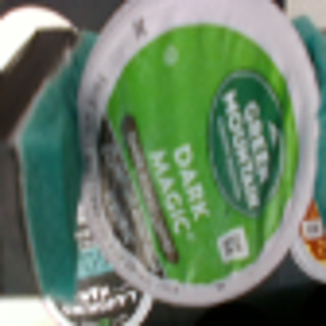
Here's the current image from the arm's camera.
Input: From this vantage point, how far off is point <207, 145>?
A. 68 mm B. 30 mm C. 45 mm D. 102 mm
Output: D
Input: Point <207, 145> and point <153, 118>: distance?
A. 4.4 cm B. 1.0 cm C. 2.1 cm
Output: C
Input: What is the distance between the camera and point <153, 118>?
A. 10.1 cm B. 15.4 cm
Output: A
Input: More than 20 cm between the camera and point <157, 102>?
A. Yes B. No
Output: B
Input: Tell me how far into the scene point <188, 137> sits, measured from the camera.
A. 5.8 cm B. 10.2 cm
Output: B
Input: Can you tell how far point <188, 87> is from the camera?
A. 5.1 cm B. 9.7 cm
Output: B
